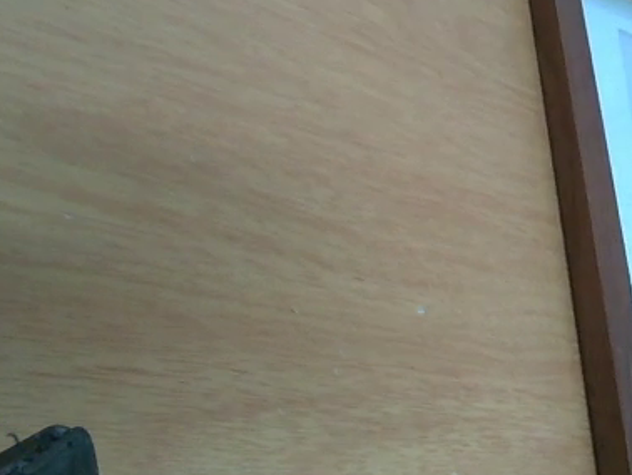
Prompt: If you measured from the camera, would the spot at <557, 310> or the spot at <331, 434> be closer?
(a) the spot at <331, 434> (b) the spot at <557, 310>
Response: a

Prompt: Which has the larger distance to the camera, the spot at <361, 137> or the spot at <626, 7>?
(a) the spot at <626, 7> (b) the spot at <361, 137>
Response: a

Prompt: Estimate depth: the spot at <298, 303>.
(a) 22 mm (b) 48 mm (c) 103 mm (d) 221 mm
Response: d

